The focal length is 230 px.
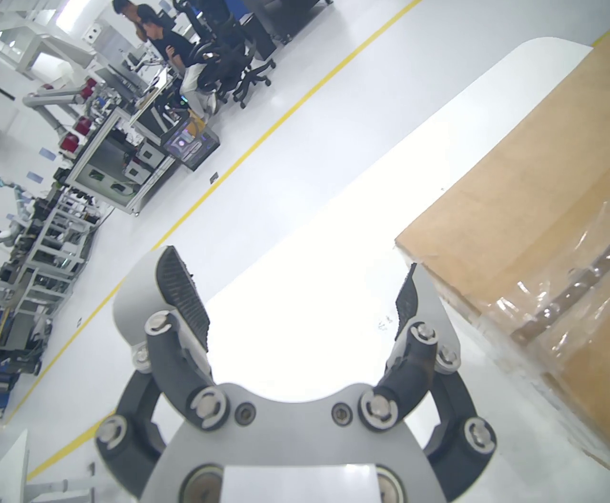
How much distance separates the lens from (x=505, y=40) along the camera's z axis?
108.7 cm

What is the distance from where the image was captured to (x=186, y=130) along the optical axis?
7.737ft

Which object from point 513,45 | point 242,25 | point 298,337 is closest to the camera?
point 298,337

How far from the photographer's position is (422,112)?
3.976 ft

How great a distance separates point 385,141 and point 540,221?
1318mm

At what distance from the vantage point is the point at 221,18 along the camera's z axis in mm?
2125

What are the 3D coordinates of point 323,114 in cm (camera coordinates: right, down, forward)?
(19.9, -105.9, 170.3)

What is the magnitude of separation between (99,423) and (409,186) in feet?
9.250

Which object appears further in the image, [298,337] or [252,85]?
[252,85]

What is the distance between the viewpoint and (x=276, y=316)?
0.461 metres

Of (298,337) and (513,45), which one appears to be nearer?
(298,337)

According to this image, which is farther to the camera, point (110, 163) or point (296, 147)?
point (110, 163)

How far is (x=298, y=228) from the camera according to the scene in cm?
51.4

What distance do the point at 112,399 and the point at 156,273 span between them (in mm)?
2598

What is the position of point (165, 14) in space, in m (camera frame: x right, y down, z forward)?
(-1.480, -2.685, 2.300)

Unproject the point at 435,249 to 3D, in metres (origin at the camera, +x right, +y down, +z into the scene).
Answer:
(0.121, -0.004, 0.197)

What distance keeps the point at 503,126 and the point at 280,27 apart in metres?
3.397

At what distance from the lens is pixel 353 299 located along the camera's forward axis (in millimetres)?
390

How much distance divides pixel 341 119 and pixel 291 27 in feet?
7.045

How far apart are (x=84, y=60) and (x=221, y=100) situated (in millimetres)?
3179

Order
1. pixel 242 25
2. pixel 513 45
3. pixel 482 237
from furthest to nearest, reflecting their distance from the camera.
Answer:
1. pixel 242 25
2. pixel 513 45
3. pixel 482 237

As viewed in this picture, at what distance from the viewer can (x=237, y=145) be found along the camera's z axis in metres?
2.263

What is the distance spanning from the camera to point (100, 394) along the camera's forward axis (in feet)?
6.380
